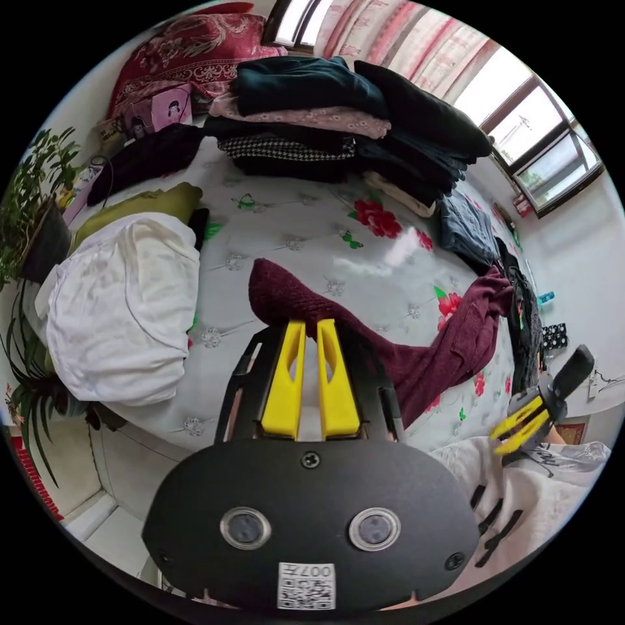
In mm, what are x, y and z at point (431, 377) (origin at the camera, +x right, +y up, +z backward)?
(292, -151, -393)

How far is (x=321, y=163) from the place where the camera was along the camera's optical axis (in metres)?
0.410

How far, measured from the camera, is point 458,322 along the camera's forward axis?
0.469 metres

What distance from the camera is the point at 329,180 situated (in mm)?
495

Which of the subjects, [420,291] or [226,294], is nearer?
[226,294]

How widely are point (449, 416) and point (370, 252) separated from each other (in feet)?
1.779

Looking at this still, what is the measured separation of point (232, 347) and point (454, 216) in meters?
0.850

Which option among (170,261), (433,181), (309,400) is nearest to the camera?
(170,261)

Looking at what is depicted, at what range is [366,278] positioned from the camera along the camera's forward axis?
0.445 metres

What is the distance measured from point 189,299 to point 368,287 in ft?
1.268

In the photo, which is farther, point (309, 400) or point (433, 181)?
point (433, 181)

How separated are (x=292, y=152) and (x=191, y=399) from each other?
618 mm

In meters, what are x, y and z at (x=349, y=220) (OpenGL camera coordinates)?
(0.099, 0.282, -0.485)

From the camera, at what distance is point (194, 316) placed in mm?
317

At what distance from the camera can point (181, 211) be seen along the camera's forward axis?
0.919ft

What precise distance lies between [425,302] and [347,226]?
316 millimetres

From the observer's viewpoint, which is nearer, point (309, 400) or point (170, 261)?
point (170, 261)

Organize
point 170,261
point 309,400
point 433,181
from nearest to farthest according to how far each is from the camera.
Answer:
point 170,261 → point 309,400 → point 433,181

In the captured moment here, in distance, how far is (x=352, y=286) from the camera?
429 mm

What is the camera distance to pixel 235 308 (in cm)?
34.5

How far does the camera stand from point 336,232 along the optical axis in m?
0.459

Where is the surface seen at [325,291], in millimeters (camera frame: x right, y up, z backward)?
(23, 59, -406)

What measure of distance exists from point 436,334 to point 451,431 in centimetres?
31.5
